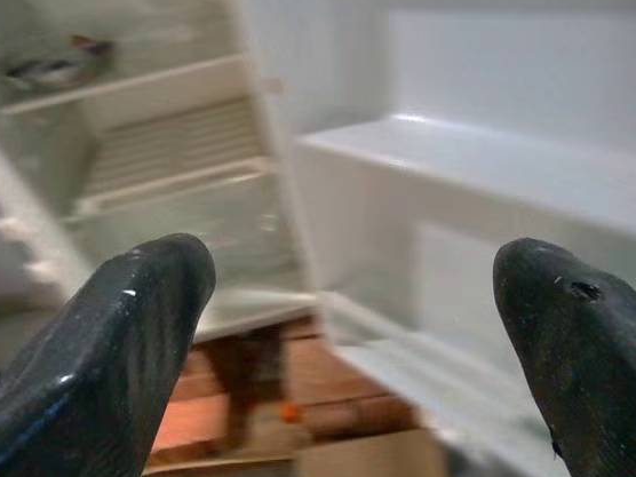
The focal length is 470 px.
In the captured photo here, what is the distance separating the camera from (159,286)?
7.4cm

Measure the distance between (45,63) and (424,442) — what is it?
0.861 metres

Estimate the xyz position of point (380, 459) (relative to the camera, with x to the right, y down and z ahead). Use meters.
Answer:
(0.109, 0.388, 0.812)

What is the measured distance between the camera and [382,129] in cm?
45.8

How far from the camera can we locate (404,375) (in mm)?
613

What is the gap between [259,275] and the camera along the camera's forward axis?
34.68 inches

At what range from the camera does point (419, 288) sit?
0.615 metres

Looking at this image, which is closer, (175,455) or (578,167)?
(578,167)

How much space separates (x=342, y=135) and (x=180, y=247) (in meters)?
0.399

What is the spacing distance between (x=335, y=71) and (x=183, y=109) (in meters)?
0.539

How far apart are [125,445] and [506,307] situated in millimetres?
75

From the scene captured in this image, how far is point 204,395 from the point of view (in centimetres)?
90.9

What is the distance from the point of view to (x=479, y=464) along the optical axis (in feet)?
2.732

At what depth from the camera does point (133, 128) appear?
2.930 feet

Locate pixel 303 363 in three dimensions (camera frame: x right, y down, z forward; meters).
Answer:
(-0.026, 0.219, 0.815)

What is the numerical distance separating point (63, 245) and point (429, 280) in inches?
21.70

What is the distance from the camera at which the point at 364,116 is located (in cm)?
47.9

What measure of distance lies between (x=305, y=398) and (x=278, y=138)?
1.650 feet

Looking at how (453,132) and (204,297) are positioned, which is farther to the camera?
(453,132)

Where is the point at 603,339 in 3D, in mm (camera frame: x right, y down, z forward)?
(41, 15, 66)

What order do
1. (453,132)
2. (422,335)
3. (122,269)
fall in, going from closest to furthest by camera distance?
(122,269)
(453,132)
(422,335)

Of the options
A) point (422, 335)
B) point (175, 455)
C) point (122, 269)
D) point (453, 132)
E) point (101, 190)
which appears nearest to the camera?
point (122, 269)

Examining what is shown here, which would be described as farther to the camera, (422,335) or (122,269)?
(422,335)
